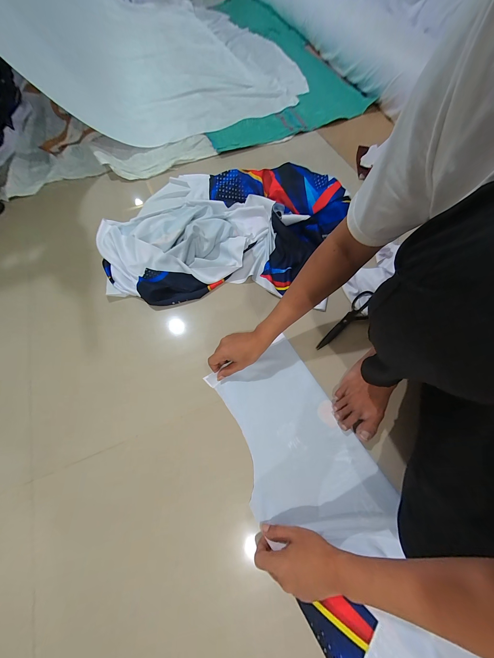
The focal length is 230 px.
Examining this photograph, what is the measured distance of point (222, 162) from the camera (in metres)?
0.87

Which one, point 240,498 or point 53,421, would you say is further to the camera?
point 53,421

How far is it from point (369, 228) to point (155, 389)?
0.56m

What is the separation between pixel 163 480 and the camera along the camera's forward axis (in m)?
0.48

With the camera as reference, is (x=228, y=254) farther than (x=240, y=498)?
Yes

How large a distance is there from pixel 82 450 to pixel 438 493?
682 millimetres

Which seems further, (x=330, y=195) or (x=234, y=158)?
(x=234, y=158)

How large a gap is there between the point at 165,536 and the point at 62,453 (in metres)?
0.29

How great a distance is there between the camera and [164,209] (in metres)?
0.71

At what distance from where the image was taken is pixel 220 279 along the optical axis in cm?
64.2

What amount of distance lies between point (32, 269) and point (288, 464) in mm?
919

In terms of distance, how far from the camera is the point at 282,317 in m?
0.47

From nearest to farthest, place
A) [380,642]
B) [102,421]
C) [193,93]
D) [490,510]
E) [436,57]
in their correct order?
[490,510], [380,642], [102,421], [436,57], [193,93]

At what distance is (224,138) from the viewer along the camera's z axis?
86.9 centimetres

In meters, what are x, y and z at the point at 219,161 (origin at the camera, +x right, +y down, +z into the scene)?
(-0.105, -0.634, 0.864)

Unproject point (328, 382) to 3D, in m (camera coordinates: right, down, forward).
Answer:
(0.195, 0.129, 0.545)

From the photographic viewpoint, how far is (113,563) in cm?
41.8

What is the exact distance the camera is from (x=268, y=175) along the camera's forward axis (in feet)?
2.43

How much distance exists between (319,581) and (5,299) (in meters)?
0.99

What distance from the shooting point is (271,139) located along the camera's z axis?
2.851 ft

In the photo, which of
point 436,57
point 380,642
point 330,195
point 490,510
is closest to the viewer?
point 490,510

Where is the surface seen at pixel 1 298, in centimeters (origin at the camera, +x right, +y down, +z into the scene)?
(-71.0, -8.8, 66.1)

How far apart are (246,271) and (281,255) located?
0.12 metres
